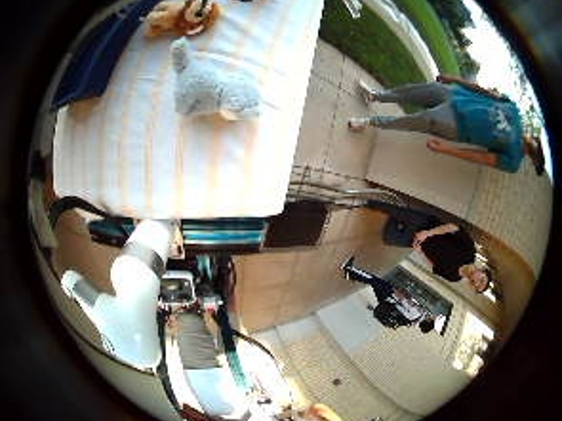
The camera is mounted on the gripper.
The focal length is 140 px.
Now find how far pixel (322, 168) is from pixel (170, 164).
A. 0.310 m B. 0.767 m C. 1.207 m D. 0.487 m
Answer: C
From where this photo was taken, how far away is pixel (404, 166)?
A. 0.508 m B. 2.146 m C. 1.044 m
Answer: C
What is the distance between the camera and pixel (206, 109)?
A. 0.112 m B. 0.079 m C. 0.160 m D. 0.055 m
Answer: C
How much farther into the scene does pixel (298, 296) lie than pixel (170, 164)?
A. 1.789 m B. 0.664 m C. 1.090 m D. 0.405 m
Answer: A
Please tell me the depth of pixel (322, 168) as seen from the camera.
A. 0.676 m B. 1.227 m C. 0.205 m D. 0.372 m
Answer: B
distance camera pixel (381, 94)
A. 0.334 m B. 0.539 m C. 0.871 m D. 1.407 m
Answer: C
